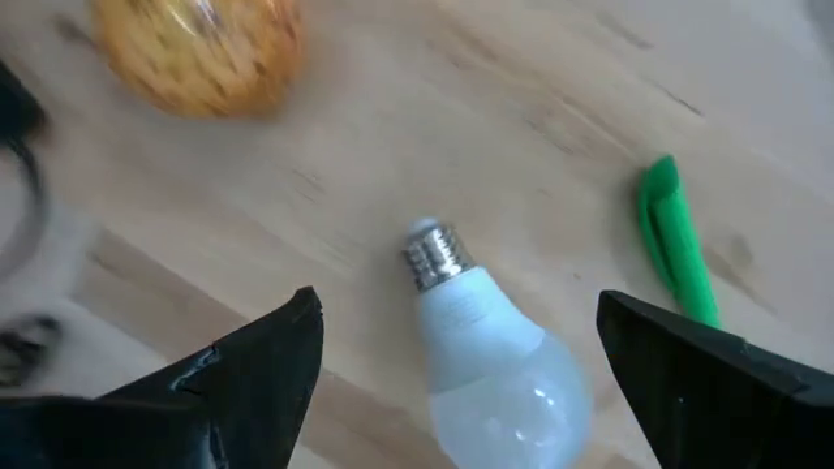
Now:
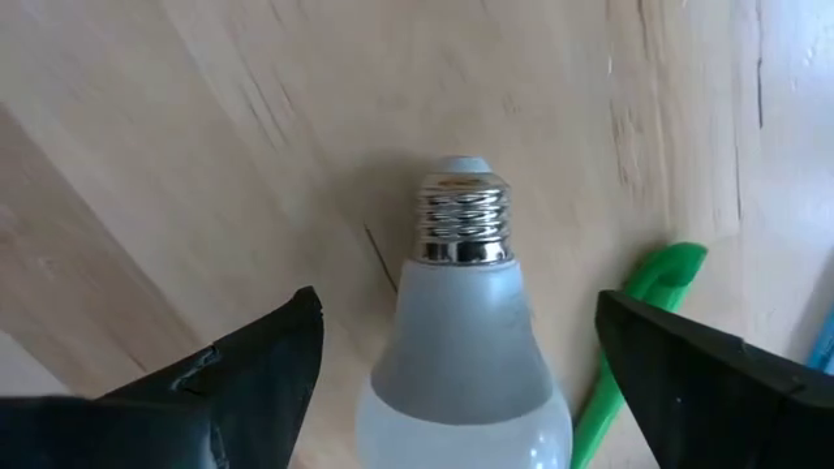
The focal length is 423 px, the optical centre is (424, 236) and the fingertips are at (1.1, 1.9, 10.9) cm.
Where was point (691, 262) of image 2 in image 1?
[665, 174]
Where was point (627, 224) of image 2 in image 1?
[601, 177]
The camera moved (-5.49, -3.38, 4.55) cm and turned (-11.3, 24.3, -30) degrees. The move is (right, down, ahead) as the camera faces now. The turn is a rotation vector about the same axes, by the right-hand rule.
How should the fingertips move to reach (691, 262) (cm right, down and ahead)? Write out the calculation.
Same point in image 1: (665, 174)
Lens distortion: small
Corrected for the turn = (665, 174) rotated by (11.3, -24.3, 30) degrees = (492, 176)
Disparity in x = 492 - 691 = -199 px
Pixels from centre = 492 - 424 = 68 px
Depth = (focal length × move right - pixels from centre × move ahead) / disparity = (423 × (-5.49) - 68 × 4.55) / (-199) = (-2322.27 - 309.4) / (-199) = -2631.67 / (-199) = 13.2 cm
Right of the camera = (x - centre x) × depth / focal length = (691 - 424) × 13.2 / 423 = 8.3 cm
Down from the camera = (y - centre y) × depth / focal length = (262 - 236) × 13.2 / 423 = 0.8 cm
From the fingertips = (right, down, depth) - fingertips = (8.3, 0.8, 13.2) - (1.1, 1.9, 10.9) = (7.2, -1.1, 2.3) cm
Would closing now pinch that exact spot? no
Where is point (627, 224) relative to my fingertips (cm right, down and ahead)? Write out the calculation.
Same point in image 1: (601, 177)
Lens distortion: small
Corrected for the turn = (601, 177) rotated by (11.3, -24.3, 30) degrees = (448, 148)
Disparity in x = 448 - 627 = -179 px
Pixels from centre = 448 - 424 = 24 px
Depth = (focal length × move right - pixels from centre × move ahead) / disparity = (423 × (-5.49) - 24 × 4.55) / (-179) = (-2322.27 - 109.2) / (-179) = -2431.47 / (-179) = 13.6 cm
Right of the camera = (x - centre x) × depth / focal length = (627 - 424) × 13.6 / 423 = 6.5 cm
Down from the camera = (y - centre y) × depth / focal length = (224 - 236) × 13.6 / 423 = -0.4 cm
From the fingertips = (right, down, depth) - fingertips = (6.5, -0.4, 13.6) - (1.1, 1.9, 10.9) = (5.4, -2.3, 2.7) cm
Would closing now pinch that exact spot? no
